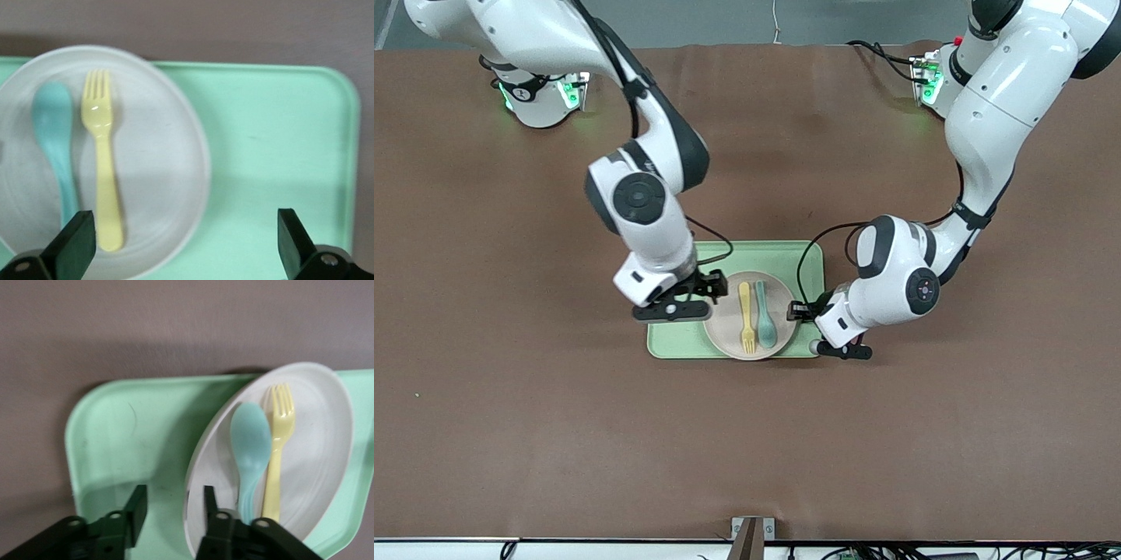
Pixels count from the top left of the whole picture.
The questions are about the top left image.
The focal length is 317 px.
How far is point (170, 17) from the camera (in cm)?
27.6
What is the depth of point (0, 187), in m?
0.27
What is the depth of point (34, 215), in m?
0.28
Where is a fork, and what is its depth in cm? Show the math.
Position in the image: (103, 158)
Opposite edges: (93, 70), (109, 252)
Span in the image = √((109 - 93)² + (252 - 70)²) = 183 px
True span ≈ 16.0 cm
Distance from the camera = focal length × true span / span in the image = 317 × 16.0 / 183 = 27.7 cm
